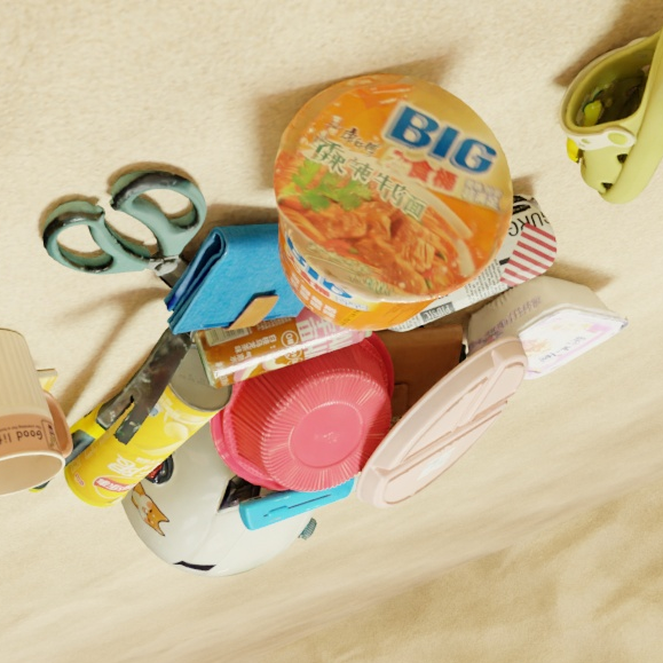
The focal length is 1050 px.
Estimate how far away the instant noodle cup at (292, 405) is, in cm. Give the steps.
Edge pixels: (215, 446), (394, 383)
Real size across the view ≈ 18.1 cm
Size in pixels = √((394 − 215)² + (446 − 383)²) = 190 px
Distance from the camera = focal length × real size / size in pixels = 1050 × 18.1 / 190 = 100.0 cm
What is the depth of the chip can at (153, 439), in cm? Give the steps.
Edge pixels: (79, 499), (208, 377)
Real size across the view ≈ 16.8 cm
Size in pixels = √((208 − 79)² + (499 − 377)²) = 178 px
Distance from the camera = focal length × real size / size in pixels = 1050 × 16.8 / 178 = 99.1 cm
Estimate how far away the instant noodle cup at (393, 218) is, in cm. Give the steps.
Edge pixels: (386, 74), (386, 329)
Real size across the view ≈ 16.8 cm
Size in pixels = 329 − 74 = 255 px
Distance from the camera = focal length × real size / size in pixels = 1050 × 16.8 / 255 = 69.2 cm
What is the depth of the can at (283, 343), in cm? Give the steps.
Edge pixels: (208, 380), (371, 332)
Real size across the view ≈ 14.7 cm
Size in pixels = √((371 − 208)² + (380 − 332)²) = 170 px
Distance from the camera = focal length × real size / size in pixels = 1050 × 14.7 / 170 = 90.8 cm
